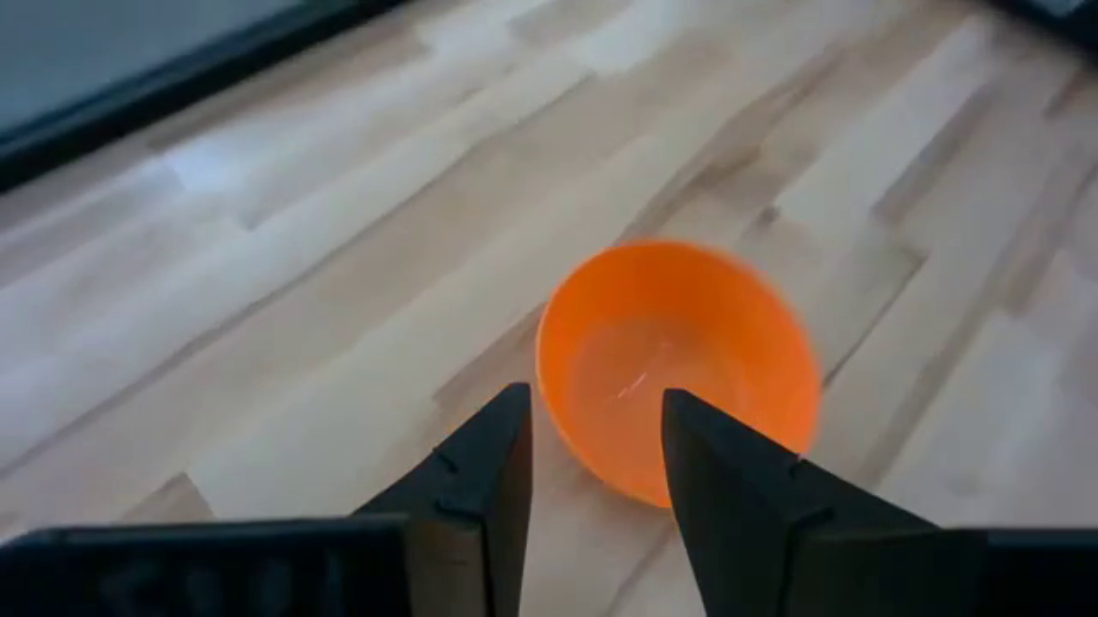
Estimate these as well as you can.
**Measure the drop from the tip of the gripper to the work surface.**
about 14.7 centimeters

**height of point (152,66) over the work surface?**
about 1.6 centimeters

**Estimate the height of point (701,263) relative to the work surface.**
about 4.1 centimeters

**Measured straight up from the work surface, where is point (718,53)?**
about 0.0 centimeters

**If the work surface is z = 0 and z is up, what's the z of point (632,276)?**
about 2.9 centimeters

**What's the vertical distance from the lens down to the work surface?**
about 25.2 centimeters

